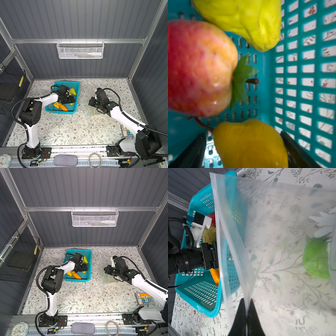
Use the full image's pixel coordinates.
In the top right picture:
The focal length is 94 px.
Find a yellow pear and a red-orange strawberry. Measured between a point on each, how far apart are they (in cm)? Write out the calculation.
Yellow pear: pixel (251, 145), depth ≈ 6.5 cm
Red-orange strawberry: pixel (178, 68), depth ≈ 4.6 cm
Offset across the image ≈ 5.9 cm
Depth offset = 6.5 - 4.6 = 1.9 cm
Straight-line distance = sqrt(offset across the image^2 + depth offset^2) = sqrt(5.9^2 + 1.9^2) = 6.2 cm
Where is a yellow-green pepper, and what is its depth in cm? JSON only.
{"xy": [242, 22], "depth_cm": 6.2}
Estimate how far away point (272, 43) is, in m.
0.089
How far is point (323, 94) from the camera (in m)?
0.073
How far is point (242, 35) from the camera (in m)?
0.078
